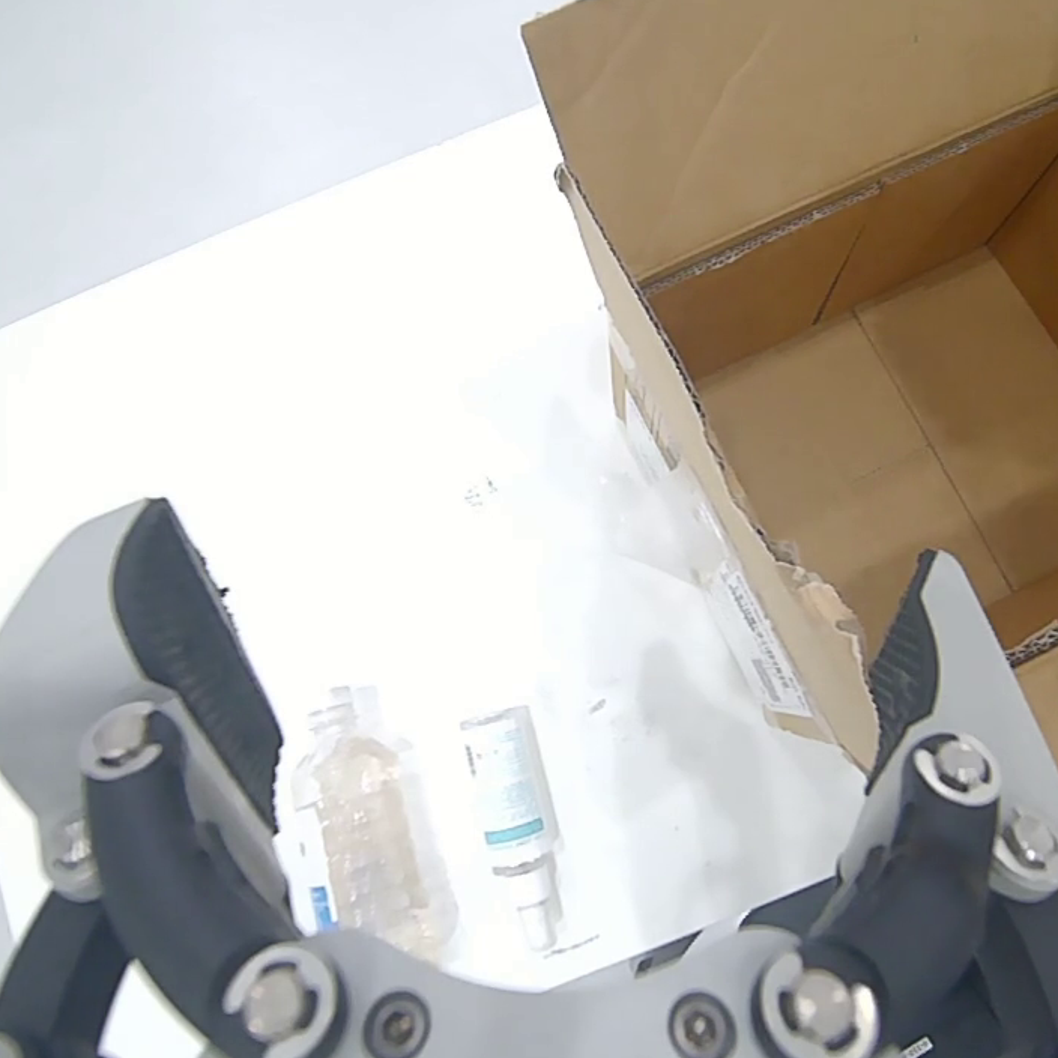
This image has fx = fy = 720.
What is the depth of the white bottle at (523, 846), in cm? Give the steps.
Actual size ≈ 14.4 cm
Edge pixels: (492, 715), (548, 950)
Size in pixels = √((548 - 492)² + (950 - 715)²) = 242 px
Distance = focal length · actual size / size in pixels = 720 · 14.4 / 242 = 42.8 cm
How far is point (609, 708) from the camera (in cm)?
47.3
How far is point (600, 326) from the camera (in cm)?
52.5
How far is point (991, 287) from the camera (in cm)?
49.6
